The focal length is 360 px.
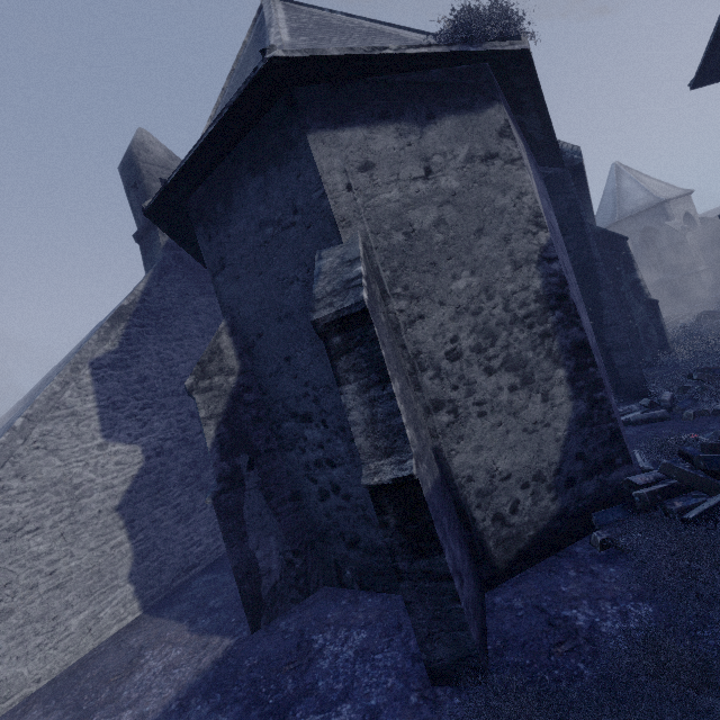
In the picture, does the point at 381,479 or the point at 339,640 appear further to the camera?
the point at 339,640

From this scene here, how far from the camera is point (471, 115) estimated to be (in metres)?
5.59

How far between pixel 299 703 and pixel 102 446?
661 centimetres

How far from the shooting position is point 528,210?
5641 millimetres

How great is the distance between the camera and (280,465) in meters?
6.33

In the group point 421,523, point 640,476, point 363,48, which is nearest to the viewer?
point 421,523

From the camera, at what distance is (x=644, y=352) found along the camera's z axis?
13328 millimetres

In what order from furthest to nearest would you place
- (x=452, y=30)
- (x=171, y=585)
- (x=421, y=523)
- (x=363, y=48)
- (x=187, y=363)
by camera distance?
(x=187, y=363)
(x=171, y=585)
(x=452, y=30)
(x=363, y=48)
(x=421, y=523)

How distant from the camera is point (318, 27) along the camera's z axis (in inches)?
251

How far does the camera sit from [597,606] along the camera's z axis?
4.03m

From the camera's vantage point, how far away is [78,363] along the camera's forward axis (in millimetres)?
8055

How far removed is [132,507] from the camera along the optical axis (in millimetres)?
8055

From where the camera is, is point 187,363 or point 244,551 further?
point 187,363

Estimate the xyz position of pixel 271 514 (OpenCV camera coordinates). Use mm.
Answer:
(-1501, 2628, 6117)

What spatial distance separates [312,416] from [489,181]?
459 cm

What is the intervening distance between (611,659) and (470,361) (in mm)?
3354

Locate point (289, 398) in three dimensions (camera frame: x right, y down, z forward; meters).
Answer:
(-1.17, 0.65, 6.00)

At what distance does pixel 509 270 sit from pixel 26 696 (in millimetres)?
10540

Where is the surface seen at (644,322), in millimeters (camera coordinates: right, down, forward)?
(10406, -1381, 13188)

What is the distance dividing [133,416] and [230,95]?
7.24 m

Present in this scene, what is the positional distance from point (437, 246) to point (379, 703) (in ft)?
18.1

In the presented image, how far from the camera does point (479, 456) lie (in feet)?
16.5
